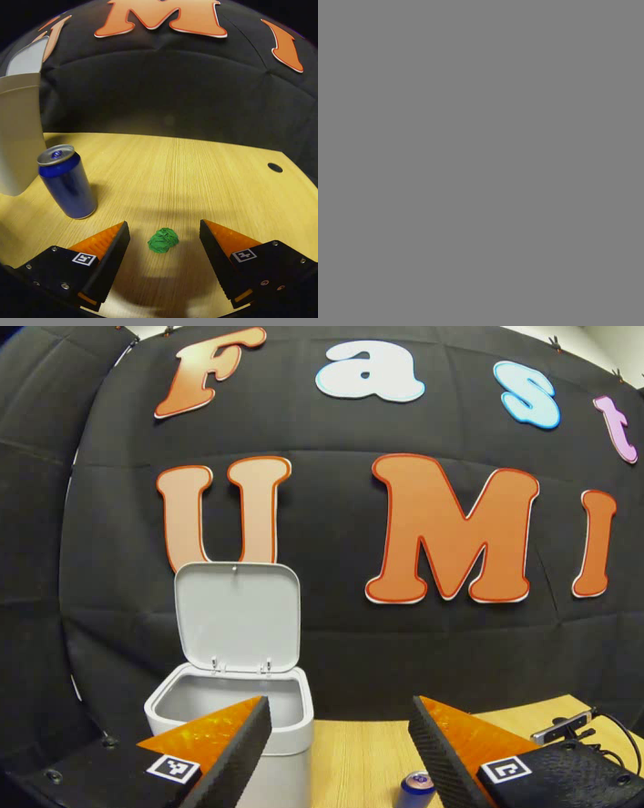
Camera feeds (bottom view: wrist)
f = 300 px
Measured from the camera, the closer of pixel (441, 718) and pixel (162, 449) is pixel (441, 718).
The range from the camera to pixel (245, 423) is 54.6 cm.
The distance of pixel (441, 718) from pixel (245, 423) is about 65.4 cm.
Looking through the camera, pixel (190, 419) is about 56.1 cm away.
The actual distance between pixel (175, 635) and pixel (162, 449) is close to 50.0 cm.
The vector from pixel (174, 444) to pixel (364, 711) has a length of 87.1 cm.
